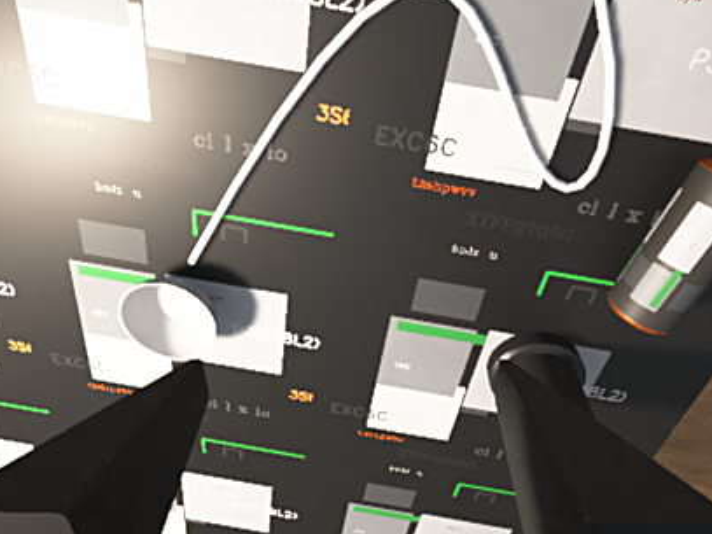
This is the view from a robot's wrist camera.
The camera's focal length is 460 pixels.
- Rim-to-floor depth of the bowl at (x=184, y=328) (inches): 1.2 inches
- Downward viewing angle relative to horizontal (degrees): 56°
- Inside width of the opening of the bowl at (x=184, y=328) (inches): 3.5 inches
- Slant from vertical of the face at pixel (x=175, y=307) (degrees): 89°
